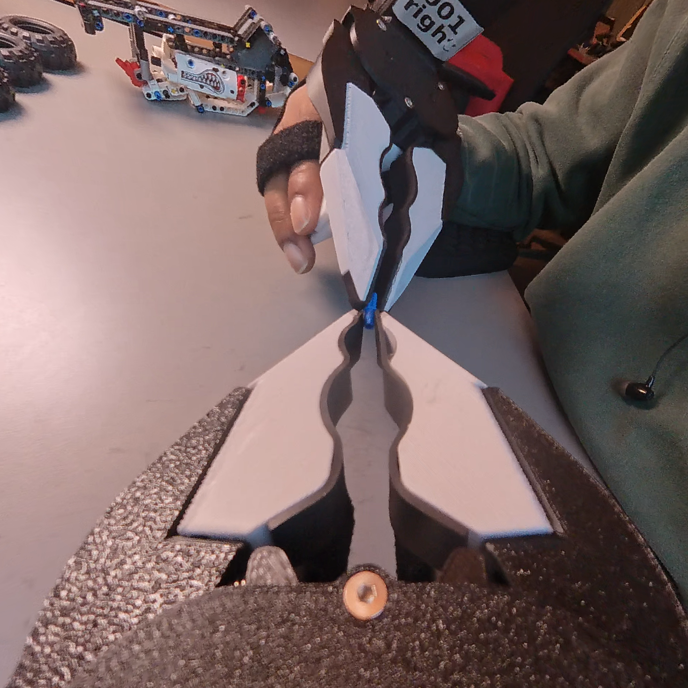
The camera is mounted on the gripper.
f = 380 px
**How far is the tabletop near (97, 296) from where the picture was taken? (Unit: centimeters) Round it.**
24

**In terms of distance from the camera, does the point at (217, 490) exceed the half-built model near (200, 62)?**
no

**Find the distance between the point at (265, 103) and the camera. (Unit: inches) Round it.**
18

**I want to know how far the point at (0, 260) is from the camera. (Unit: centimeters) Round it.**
23

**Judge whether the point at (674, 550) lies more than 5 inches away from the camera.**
yes

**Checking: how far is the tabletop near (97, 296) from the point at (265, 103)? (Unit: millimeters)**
332

